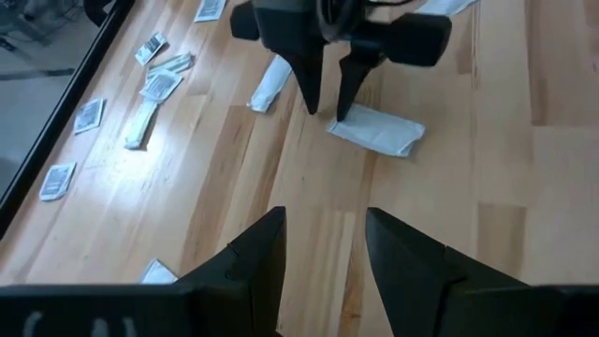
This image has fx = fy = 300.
What's the approach distance from the fingertips to the narrower white wrapper at x=270, y=83? Round it.
=> About 29 cm
How far must the arm move sideways so the gripper is aligned with the flat white rectangular packet at x=374, y=130? Round it.
=> Right 6 cm
Q: Based on the wrist camera image, which vertical direction must the end effector shift to point directly at the narrower white wrapper at x=270, y=83?
=> Up
Identify whether the narrower white wrapper at x=270, y=83 is left or right of the gripper in the image.
=> Left
What's the remaining forward stroke to the flat white rectangular packet at x=374, y=130? Round it.
=> About 19 cm
